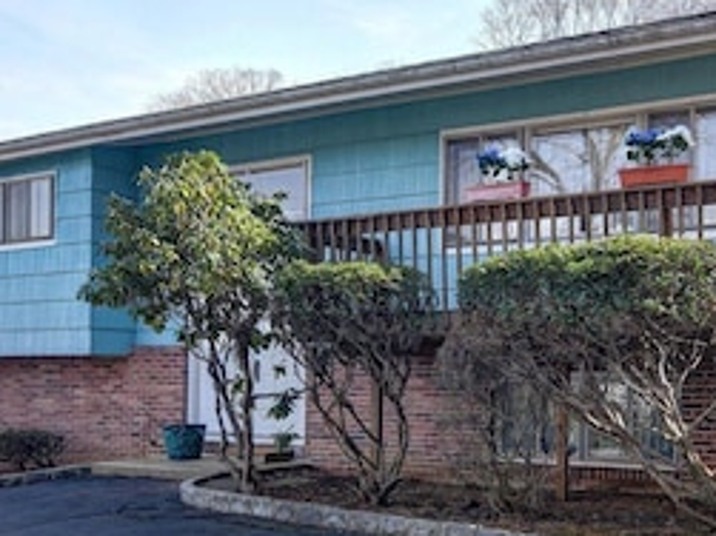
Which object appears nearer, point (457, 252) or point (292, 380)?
point (457, 252)

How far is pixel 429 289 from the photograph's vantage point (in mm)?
7857

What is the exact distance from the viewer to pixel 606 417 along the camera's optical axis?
6.21m

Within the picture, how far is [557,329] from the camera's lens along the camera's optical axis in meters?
6.02

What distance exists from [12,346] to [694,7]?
852 inches

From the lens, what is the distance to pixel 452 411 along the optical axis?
7213mm

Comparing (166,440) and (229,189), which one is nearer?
(229,189)

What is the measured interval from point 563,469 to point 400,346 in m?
1.76

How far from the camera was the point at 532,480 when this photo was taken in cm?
693

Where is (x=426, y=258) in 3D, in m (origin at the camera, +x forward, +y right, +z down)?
(8.85, 0.69, -0.08)

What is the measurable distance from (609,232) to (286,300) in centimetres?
271

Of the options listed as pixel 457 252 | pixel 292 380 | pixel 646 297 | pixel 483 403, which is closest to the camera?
pixel 646 297

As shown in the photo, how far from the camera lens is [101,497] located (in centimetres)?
958

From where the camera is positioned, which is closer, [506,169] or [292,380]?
[506,169]

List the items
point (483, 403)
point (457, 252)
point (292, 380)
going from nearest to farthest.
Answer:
1. point (483, 403)
2. point (457, 252)
3. point (292, 380)

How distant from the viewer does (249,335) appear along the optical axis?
27.5ft

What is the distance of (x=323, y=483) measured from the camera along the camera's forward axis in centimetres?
917

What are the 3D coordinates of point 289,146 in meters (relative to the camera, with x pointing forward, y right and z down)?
(11.74, -0.77, -1.44)

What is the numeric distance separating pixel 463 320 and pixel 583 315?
4.24ft

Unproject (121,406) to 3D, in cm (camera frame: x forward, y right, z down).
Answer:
(1297, -314, 193)

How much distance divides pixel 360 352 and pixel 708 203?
3069mm

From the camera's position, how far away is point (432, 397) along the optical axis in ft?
30.8

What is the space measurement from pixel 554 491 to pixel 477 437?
4.31 ft
